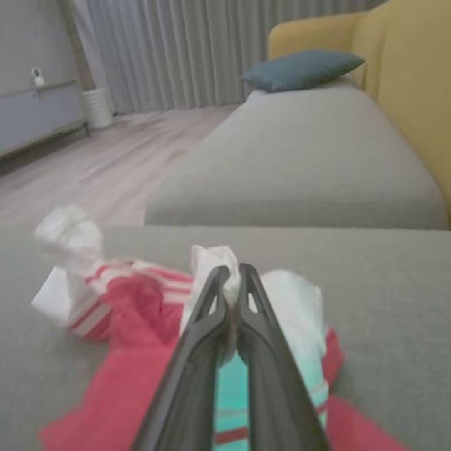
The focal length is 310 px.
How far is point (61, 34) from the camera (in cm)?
292.5
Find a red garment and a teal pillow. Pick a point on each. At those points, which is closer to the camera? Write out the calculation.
Red garment: pixel (133, 295), depth ≈ 18.7 cm
Teal pillow: pixel (292, 72), depth ≈ 141.0 cm
Compare the depths: 18.7 < 141.0
Closer to the camera: red garment
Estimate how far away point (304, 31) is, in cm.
230.6
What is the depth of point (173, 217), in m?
0.59
